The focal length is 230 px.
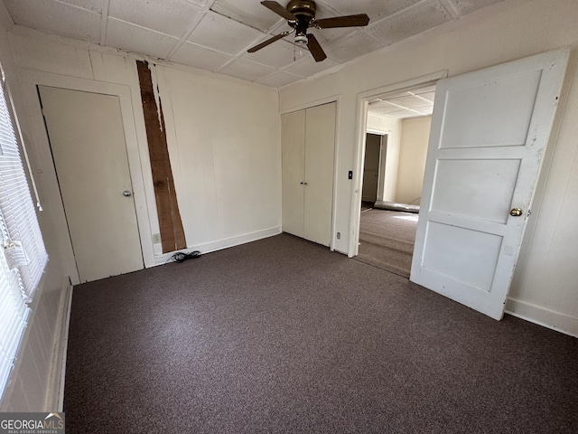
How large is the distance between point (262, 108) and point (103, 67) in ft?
6.43

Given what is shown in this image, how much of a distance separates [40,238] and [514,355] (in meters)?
3.43

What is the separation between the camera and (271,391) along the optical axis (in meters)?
1.36

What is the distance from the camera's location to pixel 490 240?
76.0 inches

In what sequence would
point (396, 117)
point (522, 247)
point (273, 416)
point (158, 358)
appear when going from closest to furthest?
point (273, 416), point (158, 358), point (522, 247), point (396, 117)

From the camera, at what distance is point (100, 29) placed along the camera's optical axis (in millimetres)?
2053

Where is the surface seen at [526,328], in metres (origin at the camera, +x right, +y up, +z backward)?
(1.87, -0.88, -1.85)

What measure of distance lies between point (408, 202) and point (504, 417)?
5938 millimetres

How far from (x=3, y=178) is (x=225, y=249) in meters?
2.59

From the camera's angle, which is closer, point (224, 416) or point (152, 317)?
point (224, 416)

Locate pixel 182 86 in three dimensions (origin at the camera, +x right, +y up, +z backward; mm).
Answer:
(-1310, 1611, -2889)

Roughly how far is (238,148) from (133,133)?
52.5 inches

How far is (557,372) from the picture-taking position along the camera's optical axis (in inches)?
57.9

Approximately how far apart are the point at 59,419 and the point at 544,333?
3117 millimetres

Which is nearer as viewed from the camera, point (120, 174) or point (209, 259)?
point (120, 174)

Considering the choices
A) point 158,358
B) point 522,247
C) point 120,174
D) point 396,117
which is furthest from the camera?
point 396,117

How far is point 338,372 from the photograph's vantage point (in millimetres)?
1481

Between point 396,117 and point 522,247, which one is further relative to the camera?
point 396,117

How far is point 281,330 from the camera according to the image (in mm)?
1847

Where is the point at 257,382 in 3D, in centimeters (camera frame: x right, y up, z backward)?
(-19, -101, -142)

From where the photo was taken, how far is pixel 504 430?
1.16 meters

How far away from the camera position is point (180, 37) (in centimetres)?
221

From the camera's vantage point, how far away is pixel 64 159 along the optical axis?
233 cm
